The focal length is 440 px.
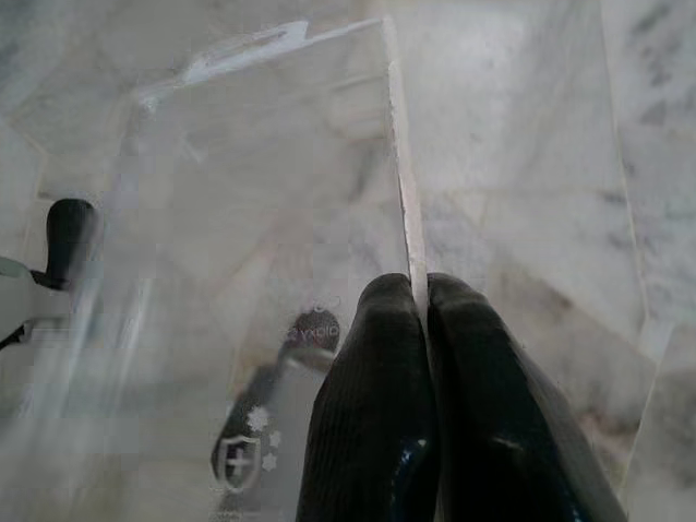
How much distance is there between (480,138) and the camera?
682mm

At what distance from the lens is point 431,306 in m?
0.082

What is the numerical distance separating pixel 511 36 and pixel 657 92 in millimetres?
257

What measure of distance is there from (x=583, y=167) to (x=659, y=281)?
0.223m

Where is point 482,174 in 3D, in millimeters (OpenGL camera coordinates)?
(207, 134, -683)

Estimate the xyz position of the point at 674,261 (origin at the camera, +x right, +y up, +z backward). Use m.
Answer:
(0.529, -0.001, -0.718)

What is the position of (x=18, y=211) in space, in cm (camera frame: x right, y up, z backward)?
(-49.7, 7.5, -66.8)

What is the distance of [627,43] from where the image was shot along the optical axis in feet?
2.293

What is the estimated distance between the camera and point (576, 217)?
70.0cm

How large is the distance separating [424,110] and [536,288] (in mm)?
325

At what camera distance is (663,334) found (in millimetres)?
714

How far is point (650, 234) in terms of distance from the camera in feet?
2.342

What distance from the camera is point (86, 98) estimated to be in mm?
666

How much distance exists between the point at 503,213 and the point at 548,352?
0.227 metres

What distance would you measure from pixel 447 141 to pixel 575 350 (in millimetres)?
382

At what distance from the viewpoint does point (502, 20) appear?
0.679 meters

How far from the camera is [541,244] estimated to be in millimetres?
697

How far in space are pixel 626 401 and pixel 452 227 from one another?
387mm
